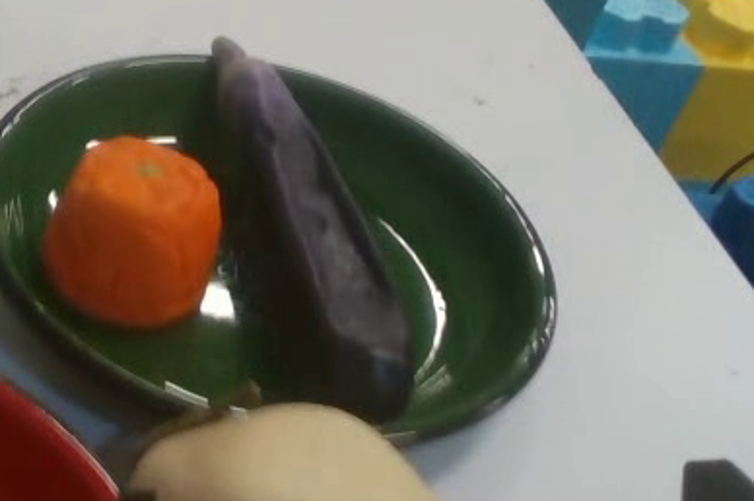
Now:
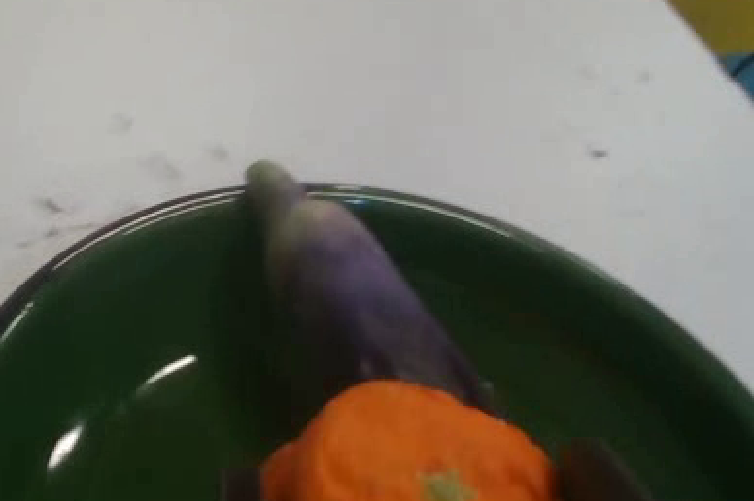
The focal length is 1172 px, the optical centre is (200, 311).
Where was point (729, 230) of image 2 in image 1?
[562, 155]
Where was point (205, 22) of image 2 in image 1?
out of view
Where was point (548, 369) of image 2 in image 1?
[393, 186]
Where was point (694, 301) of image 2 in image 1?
[520, 185]
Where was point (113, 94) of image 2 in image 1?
[149, 24]
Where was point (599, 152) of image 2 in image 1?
[482, 101]
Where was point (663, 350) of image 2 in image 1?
[462, 173]
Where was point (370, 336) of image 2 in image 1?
[264, 121]
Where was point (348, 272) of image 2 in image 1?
[259, 90]
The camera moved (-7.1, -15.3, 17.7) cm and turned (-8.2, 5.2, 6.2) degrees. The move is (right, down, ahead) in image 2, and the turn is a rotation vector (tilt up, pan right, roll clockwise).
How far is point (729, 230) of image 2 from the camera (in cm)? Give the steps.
Match in image 1: (562, 155)
Lens distortion: small
Corrected for the turn = (562, 155) rotated by (8.2, -5.2, -6.2) degrees = (430, -48)
Disparity in x = 430 - 729 = -299 px
Pixels from centre = 430 - 200 = 230 px
Depth = (focal length × move right - pixels from centre × move ahead) / disparity = (1172 × (-7.1) - 230 × 17.7) / (-299) = (-8321.2 - 4071) / (-299) = -12392.2 / (-299) = 41.4 cm
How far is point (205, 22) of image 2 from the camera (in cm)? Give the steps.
Match in image 1: out of view, so can't triangulate
Estimated depth ≈ 43.0 cm
